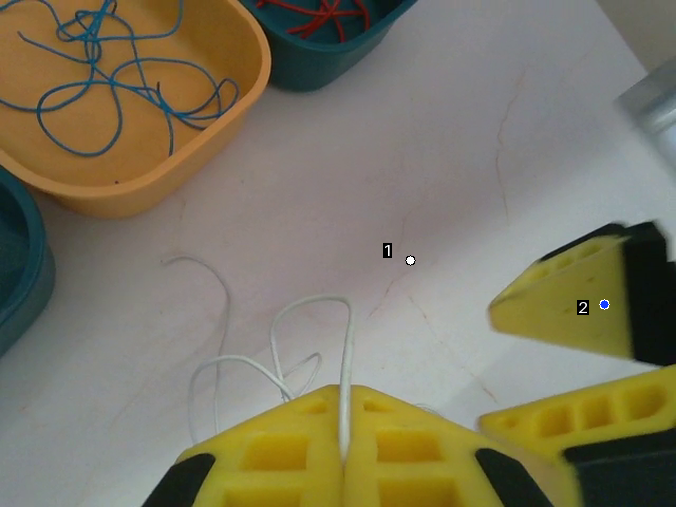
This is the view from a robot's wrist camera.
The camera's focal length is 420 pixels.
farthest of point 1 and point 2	point 1
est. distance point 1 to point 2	15.5cm
